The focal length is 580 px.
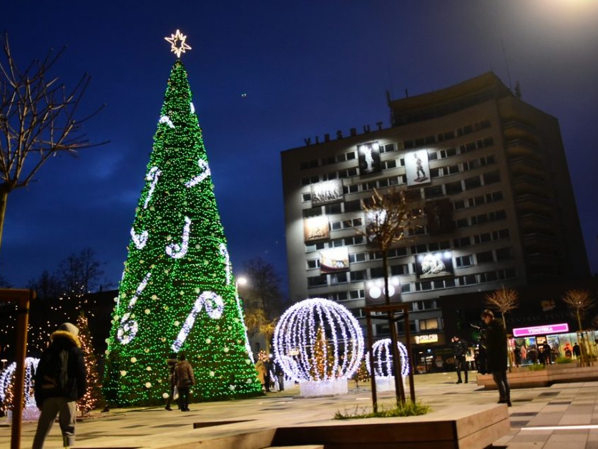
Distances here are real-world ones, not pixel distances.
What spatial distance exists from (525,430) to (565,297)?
4979cm

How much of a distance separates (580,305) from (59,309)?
39.8 metres

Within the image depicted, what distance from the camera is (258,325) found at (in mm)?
52545

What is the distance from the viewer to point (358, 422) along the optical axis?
588 cm

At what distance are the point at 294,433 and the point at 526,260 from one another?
225 feet

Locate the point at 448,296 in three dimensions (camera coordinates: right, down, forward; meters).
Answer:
(15.40, 7.46, 59.88)

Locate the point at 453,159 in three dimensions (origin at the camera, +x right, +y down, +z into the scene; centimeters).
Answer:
(2053, -863, 7688)

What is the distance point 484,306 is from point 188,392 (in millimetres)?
44687

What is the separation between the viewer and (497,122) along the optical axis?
73.3 metres

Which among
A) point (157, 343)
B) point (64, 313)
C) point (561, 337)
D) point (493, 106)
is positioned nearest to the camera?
point (157, 343)

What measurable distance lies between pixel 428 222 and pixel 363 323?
16480mm

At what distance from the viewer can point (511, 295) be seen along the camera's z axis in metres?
51.3

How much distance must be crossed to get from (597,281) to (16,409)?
187ft

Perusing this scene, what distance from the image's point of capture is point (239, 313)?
2360 centimetres

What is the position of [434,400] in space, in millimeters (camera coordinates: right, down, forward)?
(3508, 4554, 15016)

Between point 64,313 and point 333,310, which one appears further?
point 64,313

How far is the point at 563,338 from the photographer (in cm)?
5368

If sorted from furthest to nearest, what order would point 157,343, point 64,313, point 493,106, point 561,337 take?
point 493,106 > point 561,337 > point 64,313 > point 157,343

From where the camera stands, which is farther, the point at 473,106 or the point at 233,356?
the point at 473,106

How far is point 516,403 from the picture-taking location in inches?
498

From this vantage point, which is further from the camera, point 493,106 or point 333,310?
point 493,106

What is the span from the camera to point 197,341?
72.4ft

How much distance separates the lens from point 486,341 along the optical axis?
38.4 ft
